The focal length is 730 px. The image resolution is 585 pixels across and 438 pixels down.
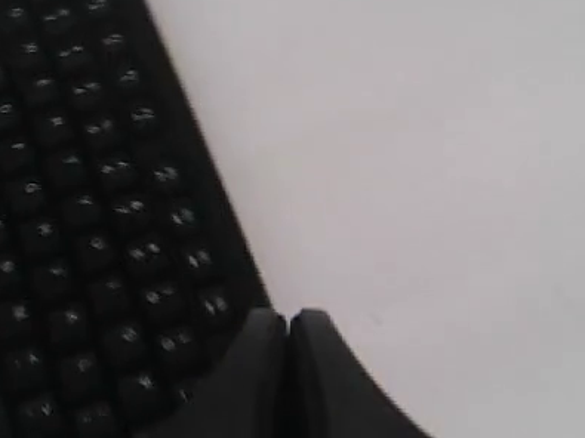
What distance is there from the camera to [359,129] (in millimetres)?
317

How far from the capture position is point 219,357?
0.276 metres

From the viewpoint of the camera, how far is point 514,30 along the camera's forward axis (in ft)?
1.075

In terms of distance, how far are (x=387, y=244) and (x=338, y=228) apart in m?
0.021

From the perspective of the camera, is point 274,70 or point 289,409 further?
point 274,70

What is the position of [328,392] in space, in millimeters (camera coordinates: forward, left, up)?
(88, -4, -21)

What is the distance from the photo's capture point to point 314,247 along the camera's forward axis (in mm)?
303

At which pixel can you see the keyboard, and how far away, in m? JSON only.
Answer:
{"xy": [28, 212], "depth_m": 0.296}

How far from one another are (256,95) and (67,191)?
9.2 centimetres

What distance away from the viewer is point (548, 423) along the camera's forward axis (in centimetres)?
28.4

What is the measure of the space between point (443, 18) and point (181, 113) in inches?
4.96

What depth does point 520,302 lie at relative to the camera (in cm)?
29.6

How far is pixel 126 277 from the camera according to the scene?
0.286 metres

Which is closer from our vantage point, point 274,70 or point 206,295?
point 206,295

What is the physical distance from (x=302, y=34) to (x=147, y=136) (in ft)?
0.282

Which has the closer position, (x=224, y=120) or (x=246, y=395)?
(x=246, y=395)

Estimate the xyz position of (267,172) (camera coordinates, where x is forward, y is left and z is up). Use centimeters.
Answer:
(31.3, 1.1, 2.0)

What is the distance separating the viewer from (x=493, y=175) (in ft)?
1.017
